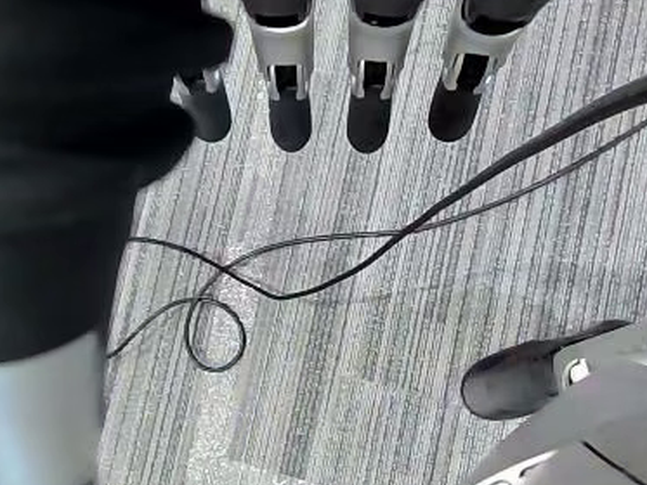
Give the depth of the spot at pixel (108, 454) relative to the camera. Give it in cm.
The depth is 71.4 cm.
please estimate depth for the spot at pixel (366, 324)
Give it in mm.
Roughly 626 mm.
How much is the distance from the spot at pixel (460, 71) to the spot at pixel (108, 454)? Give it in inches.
It comes to 28.3 in.
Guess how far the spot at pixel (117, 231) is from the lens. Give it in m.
Roughly 0.063 m.
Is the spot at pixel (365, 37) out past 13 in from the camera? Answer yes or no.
no
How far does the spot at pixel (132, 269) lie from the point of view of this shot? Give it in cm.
72.4 cm from the camera.
